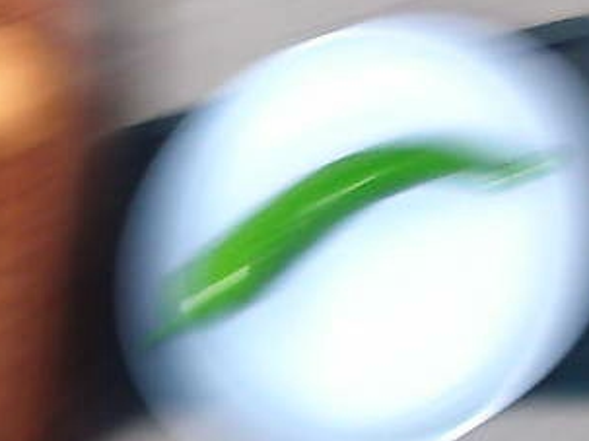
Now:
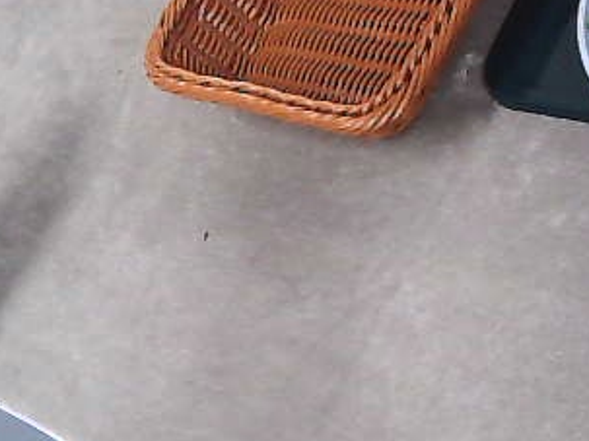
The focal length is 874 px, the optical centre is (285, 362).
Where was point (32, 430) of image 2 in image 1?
out of view
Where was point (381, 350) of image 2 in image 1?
out of view
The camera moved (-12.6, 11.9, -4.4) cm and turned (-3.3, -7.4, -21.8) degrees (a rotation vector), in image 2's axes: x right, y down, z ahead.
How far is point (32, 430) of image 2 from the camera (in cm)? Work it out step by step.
Same point in image 1: out of view, so can't triangulate
Depth by eye ≈ 56.9 cm
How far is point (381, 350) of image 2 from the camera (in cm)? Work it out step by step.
Same point in image 1: out of view, so can't triangulate
Depth by eye ≈ 45.3 cm
